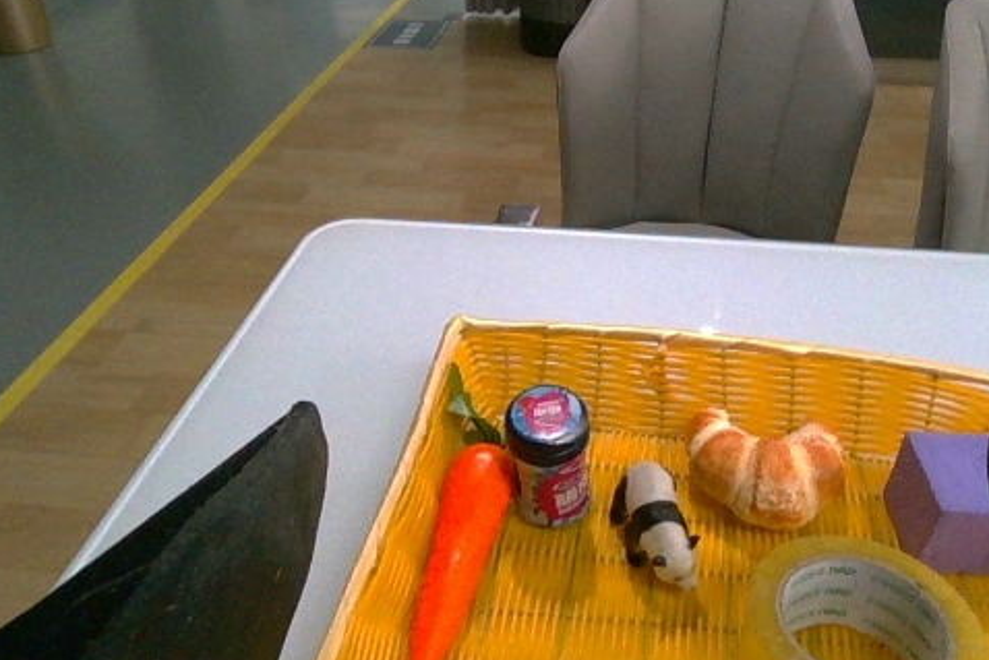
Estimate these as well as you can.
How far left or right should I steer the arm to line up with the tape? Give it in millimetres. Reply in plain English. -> 142 millimeters to the right, more or less.
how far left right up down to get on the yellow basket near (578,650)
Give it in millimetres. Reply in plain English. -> Move 6 millimeters to the left and 322 millimeters down to align with the yellow basket.
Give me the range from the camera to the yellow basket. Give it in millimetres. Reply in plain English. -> About 432 millimeters.
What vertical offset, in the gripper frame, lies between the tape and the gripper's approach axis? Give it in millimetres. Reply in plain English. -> A correction of 289 millimeters down.
